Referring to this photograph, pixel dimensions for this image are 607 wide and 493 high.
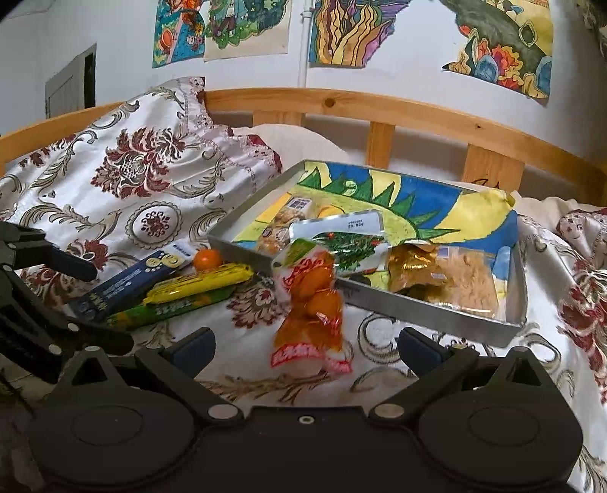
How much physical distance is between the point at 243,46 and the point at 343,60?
26.4 cm

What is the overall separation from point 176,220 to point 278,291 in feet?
0.656

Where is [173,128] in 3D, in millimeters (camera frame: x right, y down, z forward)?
(-249, -249, 445)

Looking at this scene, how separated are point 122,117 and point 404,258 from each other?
53.9cm

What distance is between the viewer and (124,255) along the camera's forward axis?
288mm

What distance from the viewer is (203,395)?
61mm

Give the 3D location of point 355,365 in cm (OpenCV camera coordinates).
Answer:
(3.8, 8.0, 20.7)

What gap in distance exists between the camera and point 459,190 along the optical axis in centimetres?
37.8

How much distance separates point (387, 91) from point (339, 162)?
0.633 ft

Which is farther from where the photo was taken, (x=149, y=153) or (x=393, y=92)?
(x=393, y=92)

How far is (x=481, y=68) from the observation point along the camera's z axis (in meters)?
0.380

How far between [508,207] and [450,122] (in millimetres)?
194

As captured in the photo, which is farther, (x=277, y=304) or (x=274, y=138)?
(x=274, y=138)

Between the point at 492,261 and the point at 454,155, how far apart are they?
0.287 metres

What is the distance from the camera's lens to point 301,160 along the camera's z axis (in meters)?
0.511

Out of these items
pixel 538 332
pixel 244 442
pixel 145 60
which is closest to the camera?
pixel 244 442

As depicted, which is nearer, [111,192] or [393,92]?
[111,192]

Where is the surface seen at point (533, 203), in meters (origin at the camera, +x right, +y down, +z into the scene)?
(0.377, -0.096, 0.353)

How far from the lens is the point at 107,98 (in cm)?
80.3

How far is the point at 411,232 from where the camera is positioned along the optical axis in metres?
0.354

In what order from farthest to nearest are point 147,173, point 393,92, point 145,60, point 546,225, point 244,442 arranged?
point 145,60
point 393,92
point 147,173
point 546,225
point 244,442

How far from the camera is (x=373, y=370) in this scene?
0.202 meters

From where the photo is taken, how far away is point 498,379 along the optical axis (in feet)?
0.198
